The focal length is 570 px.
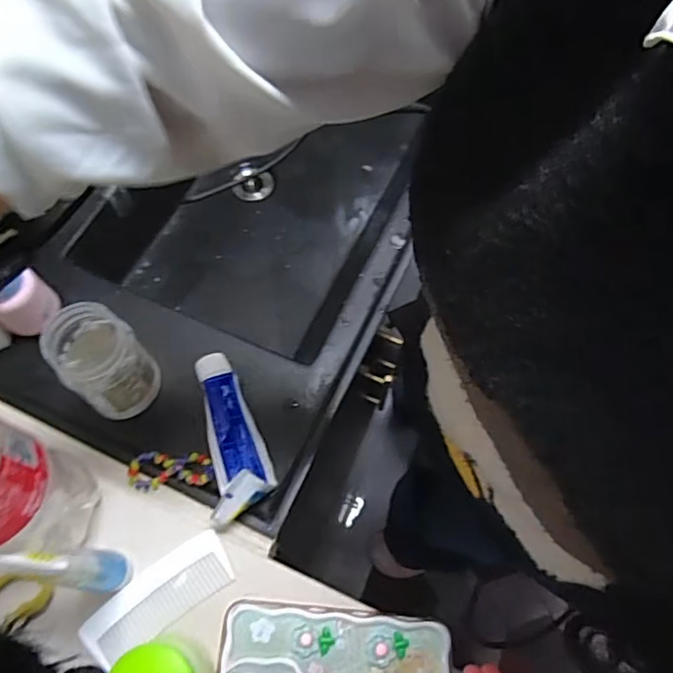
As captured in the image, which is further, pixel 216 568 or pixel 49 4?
pixel 216 568

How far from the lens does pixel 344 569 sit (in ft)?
5.317

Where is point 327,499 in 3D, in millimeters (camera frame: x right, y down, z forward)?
(-28, 493, 1711)

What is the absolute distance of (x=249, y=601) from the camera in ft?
1.391

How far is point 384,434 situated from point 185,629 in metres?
0.992

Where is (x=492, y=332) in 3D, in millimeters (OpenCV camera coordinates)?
(65, -2, 236)

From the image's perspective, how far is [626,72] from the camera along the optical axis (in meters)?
0.179

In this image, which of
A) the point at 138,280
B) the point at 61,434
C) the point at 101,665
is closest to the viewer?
the point at 101,665

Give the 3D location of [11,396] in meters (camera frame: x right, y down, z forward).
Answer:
(-0.336, 0.063, 0.584)

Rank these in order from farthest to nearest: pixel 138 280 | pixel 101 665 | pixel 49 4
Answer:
pixel 138 280 → pixel 101 665 → pixel 49 4

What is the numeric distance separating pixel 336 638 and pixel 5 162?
36.8 centimetres

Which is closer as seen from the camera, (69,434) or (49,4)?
(49,4)

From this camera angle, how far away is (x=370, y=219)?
0.813 meters

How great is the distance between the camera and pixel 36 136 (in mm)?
239

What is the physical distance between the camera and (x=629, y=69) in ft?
0.582

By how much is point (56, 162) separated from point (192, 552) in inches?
12.30

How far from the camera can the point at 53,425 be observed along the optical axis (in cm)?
57.2

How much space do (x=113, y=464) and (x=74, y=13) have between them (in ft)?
1.411

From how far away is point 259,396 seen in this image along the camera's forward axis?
0.591 m

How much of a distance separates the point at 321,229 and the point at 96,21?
596mm

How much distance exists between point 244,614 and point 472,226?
333 millimetres

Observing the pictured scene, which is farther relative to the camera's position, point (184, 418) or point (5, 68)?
point (184, 418)

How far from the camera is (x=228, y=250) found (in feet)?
2.622
